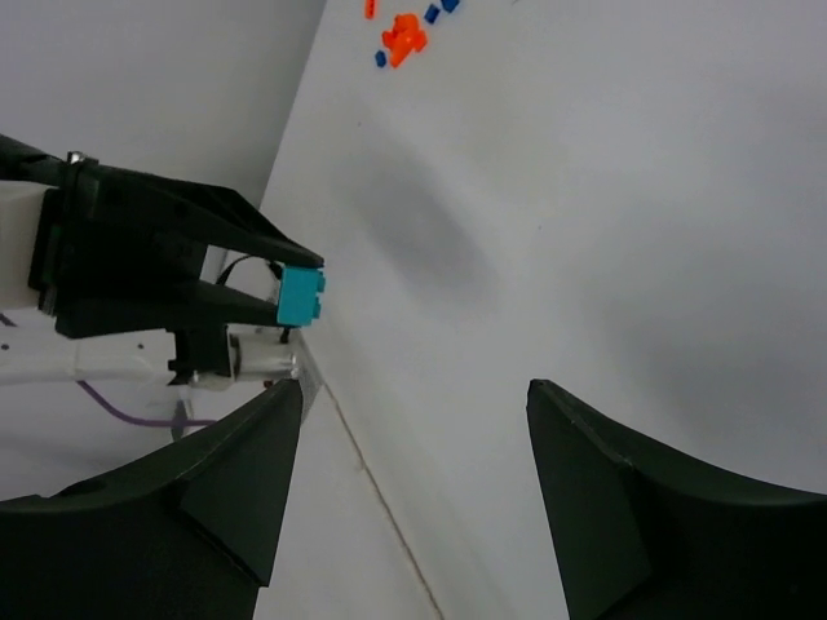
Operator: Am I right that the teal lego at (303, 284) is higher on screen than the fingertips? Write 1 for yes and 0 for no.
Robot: 1.
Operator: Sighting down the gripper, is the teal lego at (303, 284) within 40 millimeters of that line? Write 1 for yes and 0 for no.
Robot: 0
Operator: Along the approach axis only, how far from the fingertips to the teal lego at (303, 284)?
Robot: 11.9 centimeters along the approach axis.
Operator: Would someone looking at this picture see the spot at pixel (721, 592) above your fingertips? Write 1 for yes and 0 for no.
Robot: 0.
